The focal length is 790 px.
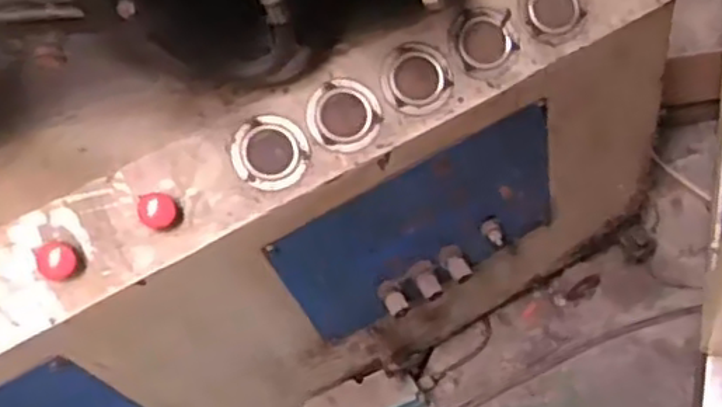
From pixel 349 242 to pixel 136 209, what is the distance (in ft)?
0.925

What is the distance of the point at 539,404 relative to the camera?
4.788ft

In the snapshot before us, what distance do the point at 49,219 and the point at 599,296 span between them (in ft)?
3.405

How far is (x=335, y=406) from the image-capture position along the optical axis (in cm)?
142.9

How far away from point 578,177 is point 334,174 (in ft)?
1.500

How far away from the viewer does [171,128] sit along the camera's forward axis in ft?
3.336

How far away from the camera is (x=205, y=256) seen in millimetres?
1004

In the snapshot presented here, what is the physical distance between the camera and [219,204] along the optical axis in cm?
99.6

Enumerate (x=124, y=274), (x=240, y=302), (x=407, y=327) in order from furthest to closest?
(x=407, y=327), (x=240, y=302), (x=124, y=274)

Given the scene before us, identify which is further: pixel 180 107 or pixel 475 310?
pixel 475 310

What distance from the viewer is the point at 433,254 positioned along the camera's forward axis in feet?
4.139

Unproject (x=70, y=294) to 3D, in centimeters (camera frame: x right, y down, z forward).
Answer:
(-32.4, 10.6, 98.2)

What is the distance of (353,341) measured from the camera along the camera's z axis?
1390 millimetres

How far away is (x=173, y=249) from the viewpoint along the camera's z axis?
991 mm

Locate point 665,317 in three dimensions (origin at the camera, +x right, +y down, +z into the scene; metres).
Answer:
(0.600, 0.225, 1.484)

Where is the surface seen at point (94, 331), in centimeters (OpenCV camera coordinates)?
(-31.3, 15.7, 102.5)

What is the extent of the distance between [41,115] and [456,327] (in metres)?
0.799

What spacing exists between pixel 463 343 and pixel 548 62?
27.81 inches

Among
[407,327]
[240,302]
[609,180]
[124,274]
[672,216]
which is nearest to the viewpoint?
[124,274]

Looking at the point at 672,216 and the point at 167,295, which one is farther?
the point at 672,216

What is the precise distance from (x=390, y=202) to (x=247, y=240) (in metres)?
0.212

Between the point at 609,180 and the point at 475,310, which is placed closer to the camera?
the point at 609,180

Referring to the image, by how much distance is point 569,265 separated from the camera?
1.537m
